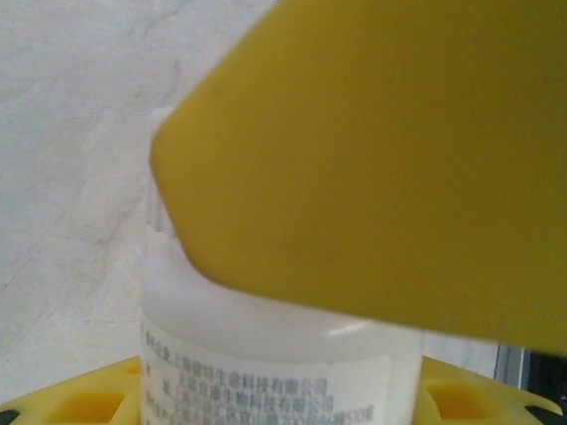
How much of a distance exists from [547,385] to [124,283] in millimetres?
421

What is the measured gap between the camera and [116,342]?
0.266 m

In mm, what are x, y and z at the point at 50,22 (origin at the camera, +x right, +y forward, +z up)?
(-243, 394, 198)

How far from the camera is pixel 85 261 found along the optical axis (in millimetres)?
286

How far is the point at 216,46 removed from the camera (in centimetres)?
48.0

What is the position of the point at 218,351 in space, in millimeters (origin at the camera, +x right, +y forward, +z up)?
(-9, 53, -19)

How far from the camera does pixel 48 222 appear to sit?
0.952ft

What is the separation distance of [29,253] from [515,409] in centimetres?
30.5

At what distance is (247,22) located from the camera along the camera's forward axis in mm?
530

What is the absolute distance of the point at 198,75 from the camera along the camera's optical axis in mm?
438

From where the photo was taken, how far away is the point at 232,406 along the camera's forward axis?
0.175 feet

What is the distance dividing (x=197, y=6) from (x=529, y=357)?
0.568m

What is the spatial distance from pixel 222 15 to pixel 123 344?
17.18 inches

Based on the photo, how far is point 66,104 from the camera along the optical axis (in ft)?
1.152

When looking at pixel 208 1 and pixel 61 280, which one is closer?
pixel 61 280

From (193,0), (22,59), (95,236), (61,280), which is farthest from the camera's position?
(193,0)

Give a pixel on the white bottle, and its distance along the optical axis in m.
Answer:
(271, 377), 0.052 m

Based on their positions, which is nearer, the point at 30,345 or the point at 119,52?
the point at 30,345
